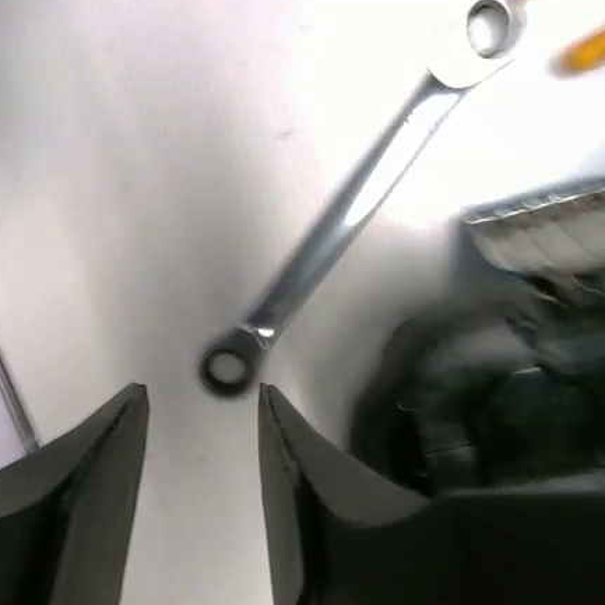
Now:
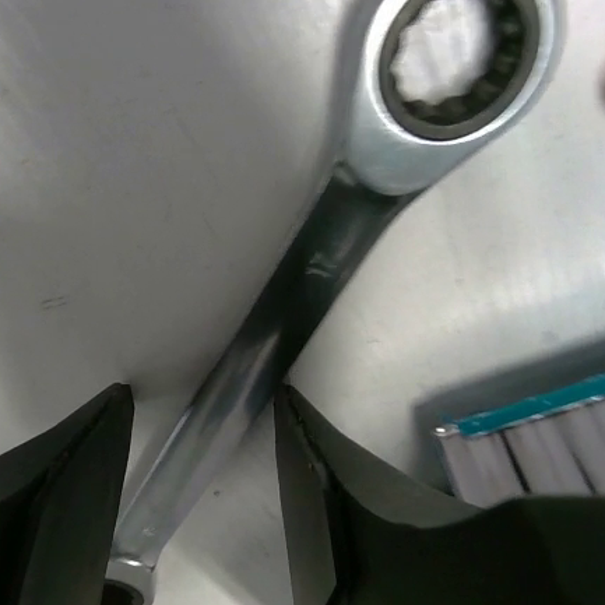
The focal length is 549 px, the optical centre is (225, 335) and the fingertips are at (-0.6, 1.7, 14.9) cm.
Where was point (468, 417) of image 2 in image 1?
[491, 210]
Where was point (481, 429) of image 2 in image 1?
[499, 220]
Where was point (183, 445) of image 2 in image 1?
[323, 227]
